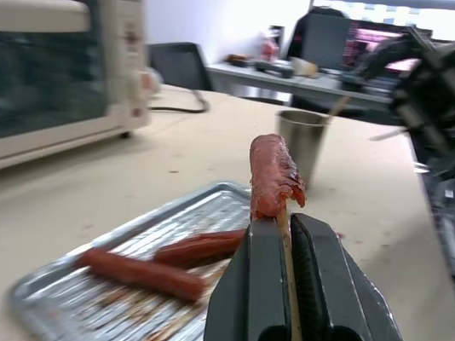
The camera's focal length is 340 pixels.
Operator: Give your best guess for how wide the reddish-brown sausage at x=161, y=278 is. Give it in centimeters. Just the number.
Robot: 1.7
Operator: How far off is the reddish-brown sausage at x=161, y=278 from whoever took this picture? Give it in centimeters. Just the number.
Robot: 22.8
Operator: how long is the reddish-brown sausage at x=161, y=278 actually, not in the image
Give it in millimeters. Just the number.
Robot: 94
